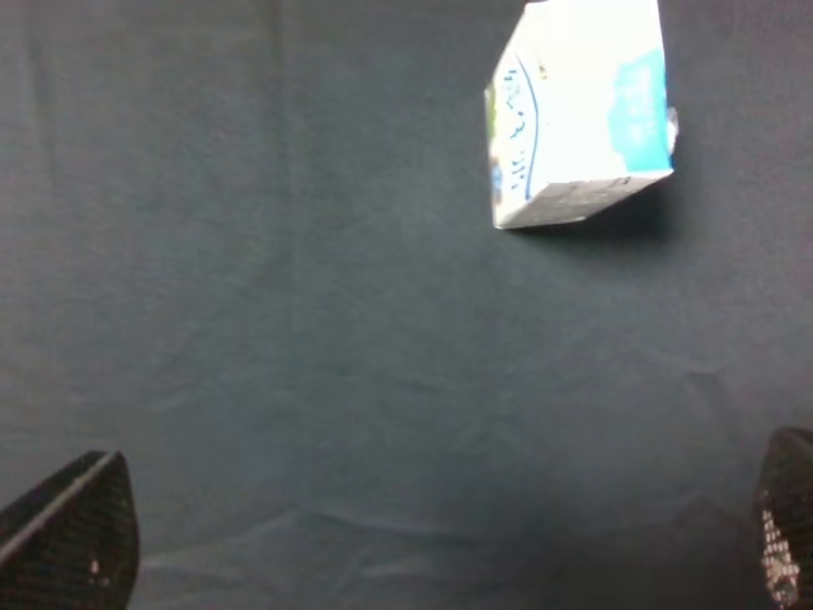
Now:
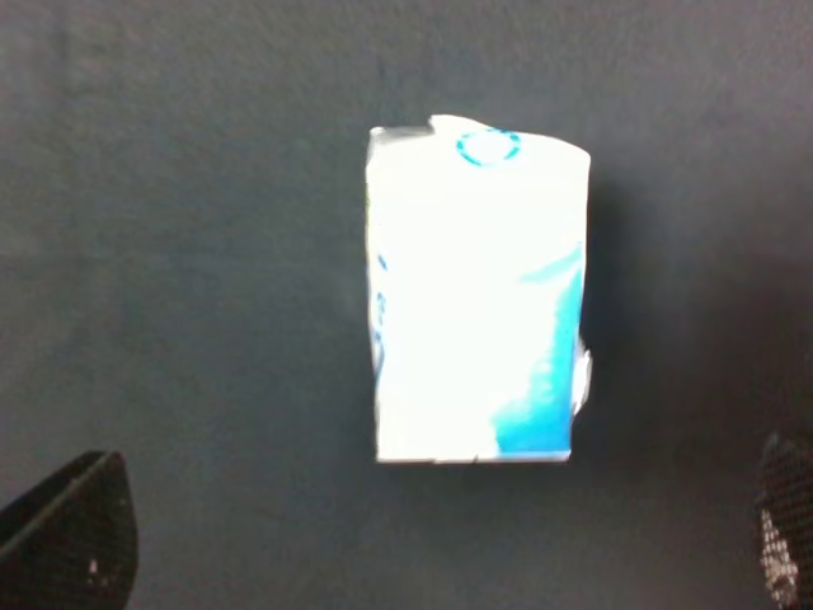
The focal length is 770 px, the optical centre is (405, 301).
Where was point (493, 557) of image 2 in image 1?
[617, 416]
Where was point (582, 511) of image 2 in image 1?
[683, 372]
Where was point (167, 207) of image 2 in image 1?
[358, 154]
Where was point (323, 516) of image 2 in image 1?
[478, 387]
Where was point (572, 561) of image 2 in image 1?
[681, 416]
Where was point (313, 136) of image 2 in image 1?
[458, 98]
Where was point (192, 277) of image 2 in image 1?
[376, 202]
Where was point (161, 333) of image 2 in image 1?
[354, 245]
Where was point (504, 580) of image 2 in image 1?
[628, 437]
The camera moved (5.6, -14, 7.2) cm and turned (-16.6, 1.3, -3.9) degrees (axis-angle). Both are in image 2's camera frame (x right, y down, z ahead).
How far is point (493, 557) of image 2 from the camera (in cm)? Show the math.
Match in image 1: (617, 416)
Lens distortion: small
Corrected for the turn = (617, 416) rotated by (16.6, -1.3, 3.9) degrees = (597, 205)
Shift in y = 205 − 557 = -352 px
Pixels from centre = 205 − 301 = -96 px
Depth = (focal length × move down − pixels from centre × move ahead) / shift = (770 × (-14) − (-96) × 7.2) / (-352) = (-10780 − (-691.2)) / (-352) = -10088.8 / (-352) = 28.7 cm
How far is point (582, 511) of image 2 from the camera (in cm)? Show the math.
Match in image 1: (683, 372)
Lens distortion: small
Corrected for the turn = (683, 372) rotated by (16.6, -1.3, 3.9) degrees = (669, 166)
Shift in y = 166 − 511 = -345 px
Pixels from centre = 166 − 301 = -135 px
Depth = (focal length × move down − pixels from centre × move ahead) / shift = (770 × (-14) − (-135) × 7.2) / (-345) = (-10780 − (-972)) / (-345) = -9808 / (-345) = 28.4 cm
